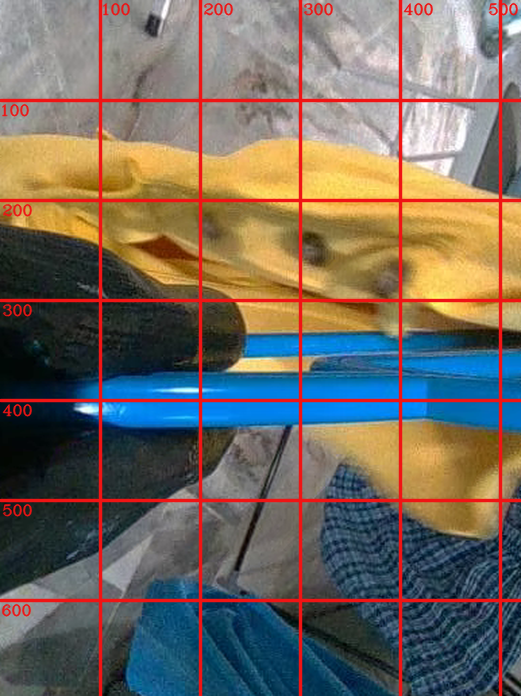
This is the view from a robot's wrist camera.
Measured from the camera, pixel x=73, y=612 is 113 cm away.
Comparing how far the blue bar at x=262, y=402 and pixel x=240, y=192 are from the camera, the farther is pixel x=240, y=192.
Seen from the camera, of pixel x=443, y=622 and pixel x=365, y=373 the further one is pixel x=443, y=622.
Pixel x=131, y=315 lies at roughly 7 cm from the camera.
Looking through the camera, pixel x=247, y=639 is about 103 cm away.
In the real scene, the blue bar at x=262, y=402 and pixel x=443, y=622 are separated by 82 cm, point to point.
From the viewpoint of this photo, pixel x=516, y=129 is 114 cm away.
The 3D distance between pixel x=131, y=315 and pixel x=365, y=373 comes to 3 cm.
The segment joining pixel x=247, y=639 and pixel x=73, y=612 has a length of 37 cm.
